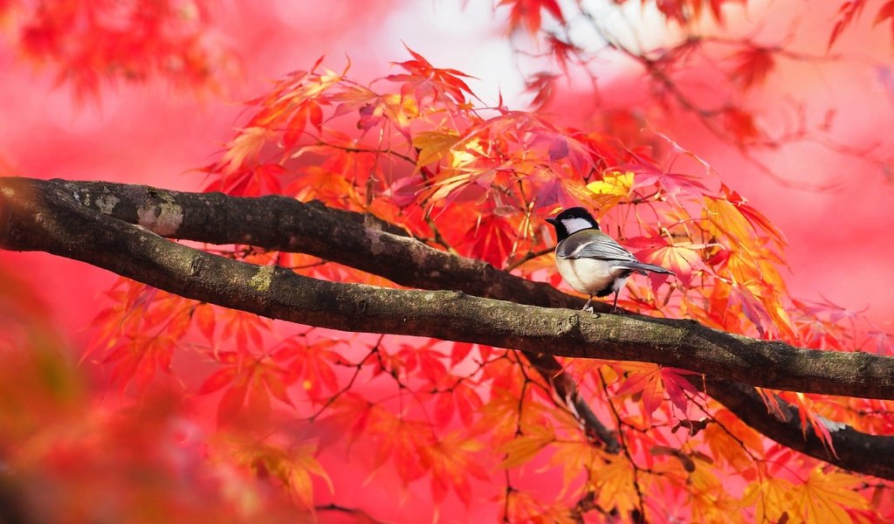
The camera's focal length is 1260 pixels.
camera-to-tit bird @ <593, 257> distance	1019 millimeters
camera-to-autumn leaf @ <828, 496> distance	1108 millimeters
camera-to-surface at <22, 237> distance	870 millimeters
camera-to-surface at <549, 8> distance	1398 millimeters
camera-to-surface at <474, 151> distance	1057 millimeters
